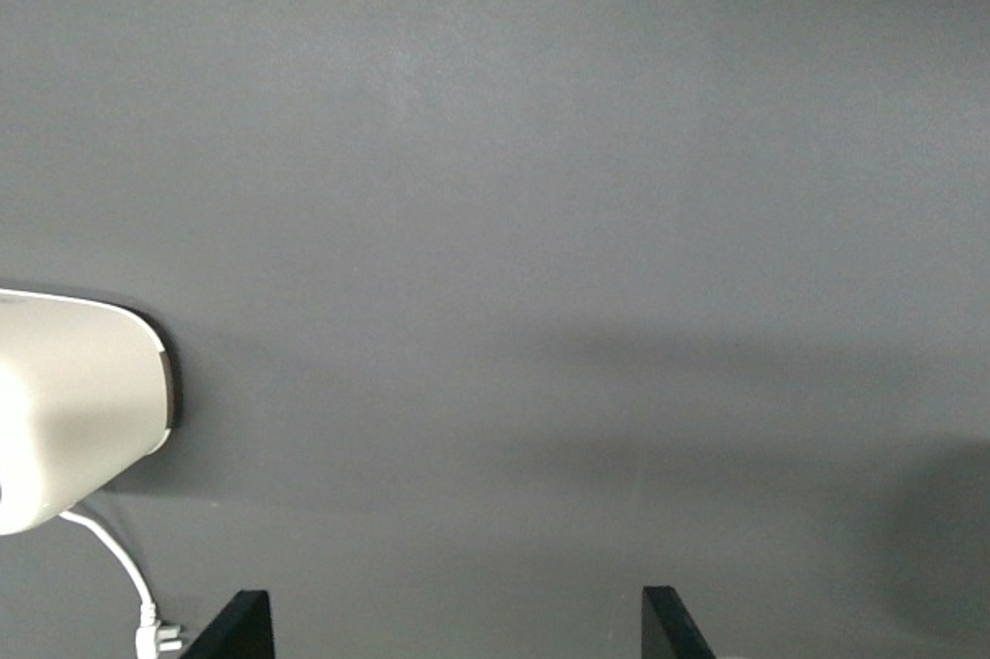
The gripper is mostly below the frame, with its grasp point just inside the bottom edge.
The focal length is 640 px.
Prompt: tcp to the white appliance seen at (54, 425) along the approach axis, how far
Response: The axial distance from the jaws to the white appliance seen at (54, 425) is 24.2 cm.

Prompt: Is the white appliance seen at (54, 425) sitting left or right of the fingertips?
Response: Aligning the TCP with the white appliance seen at (54, 425) requires a shift to the left.

